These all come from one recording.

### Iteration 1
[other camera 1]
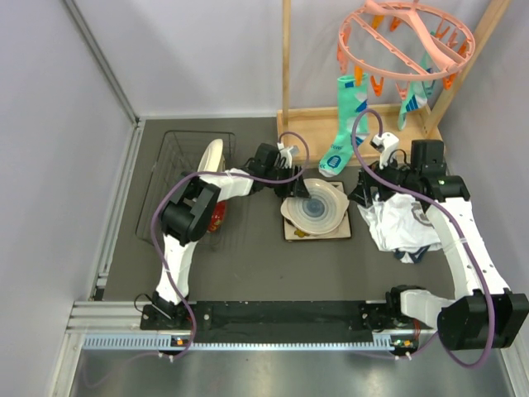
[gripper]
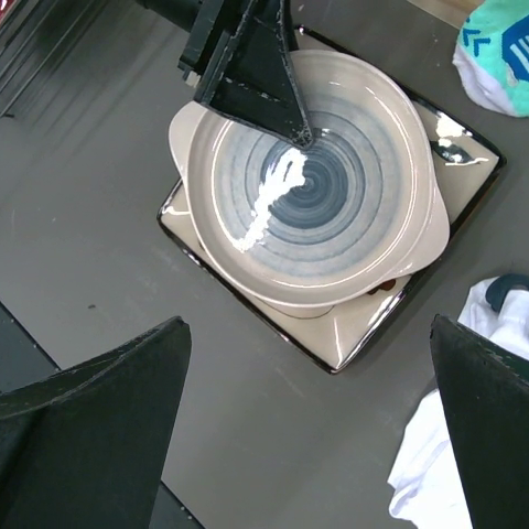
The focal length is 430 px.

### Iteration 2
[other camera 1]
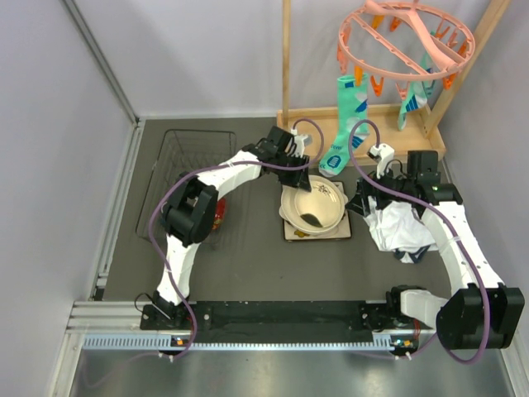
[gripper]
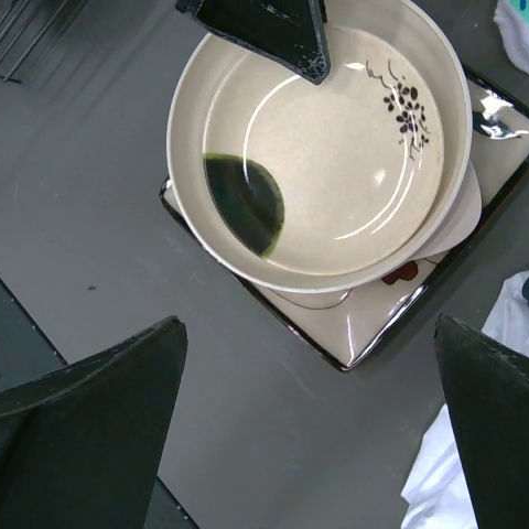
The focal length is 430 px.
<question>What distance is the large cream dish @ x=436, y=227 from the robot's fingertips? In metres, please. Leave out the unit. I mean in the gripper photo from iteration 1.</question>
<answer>0.181</answer>
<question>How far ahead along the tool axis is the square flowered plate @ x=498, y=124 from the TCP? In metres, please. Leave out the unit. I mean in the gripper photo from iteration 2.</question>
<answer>0.169</answer>
